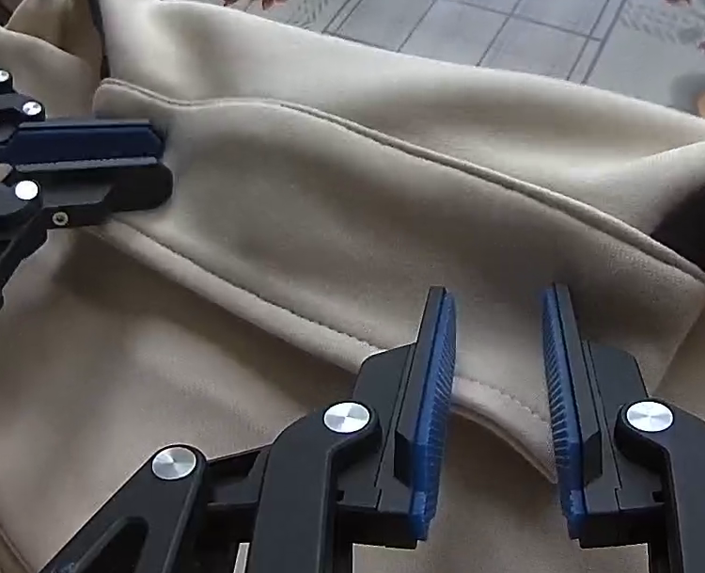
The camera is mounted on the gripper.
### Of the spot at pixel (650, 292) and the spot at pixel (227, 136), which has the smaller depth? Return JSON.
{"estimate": "spot at pixel (650, 292)"}

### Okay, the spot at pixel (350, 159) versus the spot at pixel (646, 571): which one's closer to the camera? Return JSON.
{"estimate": "spot at pixel (646, 571)"}

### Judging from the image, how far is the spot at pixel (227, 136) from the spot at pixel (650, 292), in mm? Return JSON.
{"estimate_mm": 115}

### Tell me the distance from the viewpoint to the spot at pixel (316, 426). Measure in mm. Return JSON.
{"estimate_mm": 84}

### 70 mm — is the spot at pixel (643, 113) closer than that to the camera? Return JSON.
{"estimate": false}

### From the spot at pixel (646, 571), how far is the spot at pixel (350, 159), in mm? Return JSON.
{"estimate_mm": 110}

